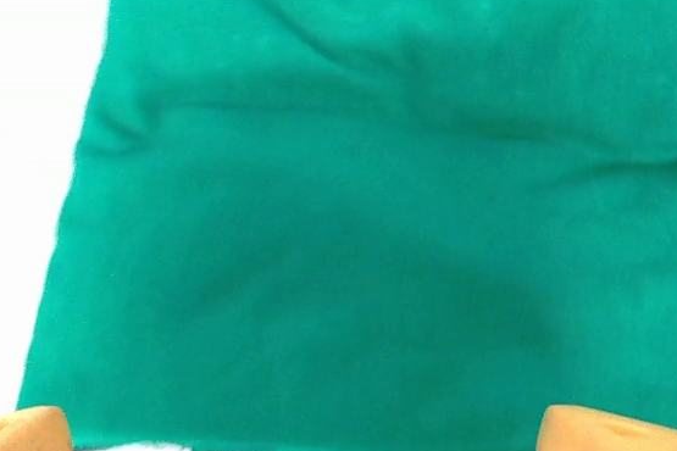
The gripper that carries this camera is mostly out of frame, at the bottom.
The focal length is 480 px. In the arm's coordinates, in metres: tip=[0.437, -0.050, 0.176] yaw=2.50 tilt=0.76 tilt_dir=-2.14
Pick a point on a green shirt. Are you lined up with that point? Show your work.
Green shirt: at (373, 234)
Where the gripper would land if it went straight down: (314, 422)
Gap right in the picture ≈ 0.020 m
Gap up in the picture ≈ 0.057 m
Picture right, in the arm's axes = (cos(yaw), sin(yaw)) = (cos(2.50), sin(2.50)) = (-0.801, 0.598)
Picture up, in the arm's axes = (-sin(yaw), cos(yaw)) = (-0.598, -0.801)
Move = gap right × picture right + gap up × picture up = 0.020 × (-0.801, 0.598) + 0.057 × (-0.598, -0.801) = (-0.050, -0.034) m
Target = tip + move = (0.437, -0.050) + (-0.050, -0.034) = (0.387, -0.084) m
Length of the move = √((-0.050)² + (-0.034)²) = 0.060 m
Lined up (within 0.02 m)? 0.060 ≥ 0.02, so no
